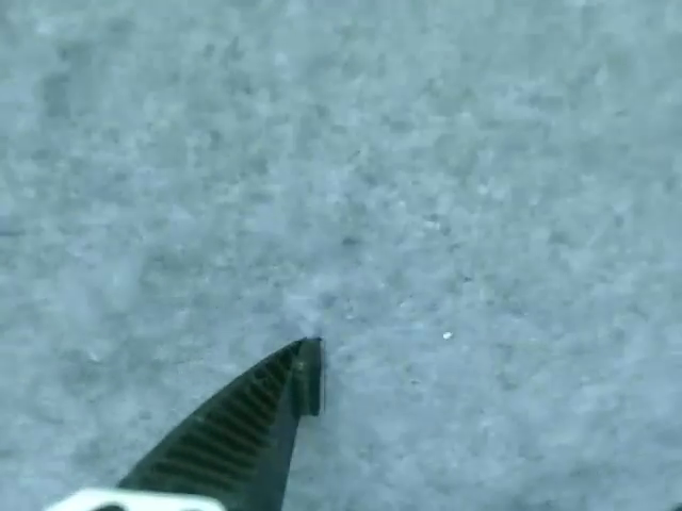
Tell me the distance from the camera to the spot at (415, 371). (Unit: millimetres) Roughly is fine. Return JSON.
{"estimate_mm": 116}
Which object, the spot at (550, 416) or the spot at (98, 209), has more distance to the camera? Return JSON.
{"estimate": "spot at (550, 416)"}
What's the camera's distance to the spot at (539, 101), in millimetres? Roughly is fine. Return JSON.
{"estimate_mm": 107}
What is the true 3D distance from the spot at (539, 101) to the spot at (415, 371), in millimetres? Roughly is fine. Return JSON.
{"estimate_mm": 68}
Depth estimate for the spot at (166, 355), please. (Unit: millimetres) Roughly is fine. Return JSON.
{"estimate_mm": 110}
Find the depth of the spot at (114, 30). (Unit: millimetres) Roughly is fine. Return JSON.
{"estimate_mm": 96}
